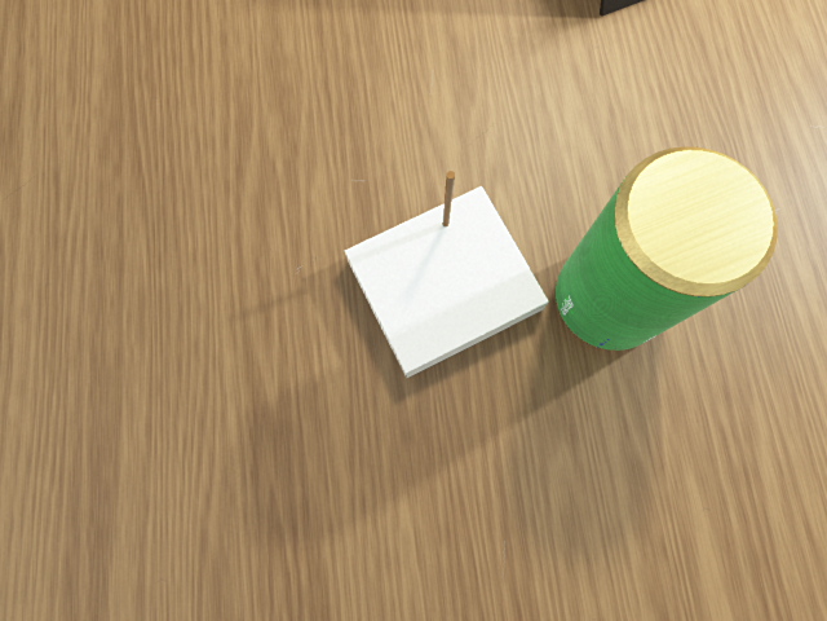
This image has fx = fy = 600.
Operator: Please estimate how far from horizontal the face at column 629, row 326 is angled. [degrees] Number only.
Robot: 90
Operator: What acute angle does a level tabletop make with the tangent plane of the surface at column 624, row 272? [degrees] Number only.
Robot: 90
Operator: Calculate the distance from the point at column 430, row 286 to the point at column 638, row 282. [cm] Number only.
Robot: 13
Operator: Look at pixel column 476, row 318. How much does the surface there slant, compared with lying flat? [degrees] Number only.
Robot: 0
